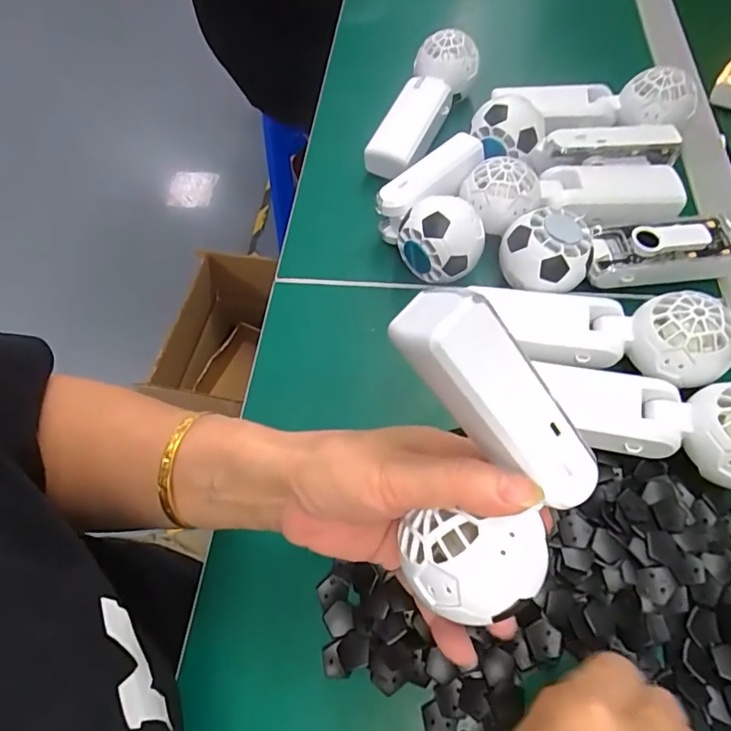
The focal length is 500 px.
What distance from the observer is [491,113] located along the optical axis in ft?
1.352

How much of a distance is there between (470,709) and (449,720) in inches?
0.48

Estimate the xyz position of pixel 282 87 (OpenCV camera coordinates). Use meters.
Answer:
(-0.176, -0.593, 1.058)

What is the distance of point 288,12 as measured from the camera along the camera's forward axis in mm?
812

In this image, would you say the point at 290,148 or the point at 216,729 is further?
the point at 290,148

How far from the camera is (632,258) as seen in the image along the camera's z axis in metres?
0.362

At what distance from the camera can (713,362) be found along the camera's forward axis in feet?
0.996

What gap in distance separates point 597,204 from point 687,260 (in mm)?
78

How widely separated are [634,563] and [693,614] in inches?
1.43

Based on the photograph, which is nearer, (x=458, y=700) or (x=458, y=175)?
(x=458, y=700)

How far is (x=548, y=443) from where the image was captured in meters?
0.198

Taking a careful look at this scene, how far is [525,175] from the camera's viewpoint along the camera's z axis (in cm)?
37.6

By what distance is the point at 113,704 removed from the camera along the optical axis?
0.560 ft

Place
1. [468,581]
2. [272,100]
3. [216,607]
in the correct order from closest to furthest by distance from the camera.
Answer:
[468,581] < [216,607] < [272,100]

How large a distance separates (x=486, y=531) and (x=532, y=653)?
125 mm

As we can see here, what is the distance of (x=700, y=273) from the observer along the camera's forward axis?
0.372 metres

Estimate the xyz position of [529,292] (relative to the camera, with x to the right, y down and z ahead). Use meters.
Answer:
(0.116, -0.052, 0.350)

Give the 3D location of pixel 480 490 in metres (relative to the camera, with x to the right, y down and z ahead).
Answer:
(0.044, 0.048, 0.191)

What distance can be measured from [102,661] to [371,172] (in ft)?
1.347

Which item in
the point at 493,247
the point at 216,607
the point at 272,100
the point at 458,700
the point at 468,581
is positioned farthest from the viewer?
the point at 272,100

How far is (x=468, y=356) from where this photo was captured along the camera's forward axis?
0.580ft

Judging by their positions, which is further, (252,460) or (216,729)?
(216,729)

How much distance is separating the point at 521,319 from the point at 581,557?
15.4 cm
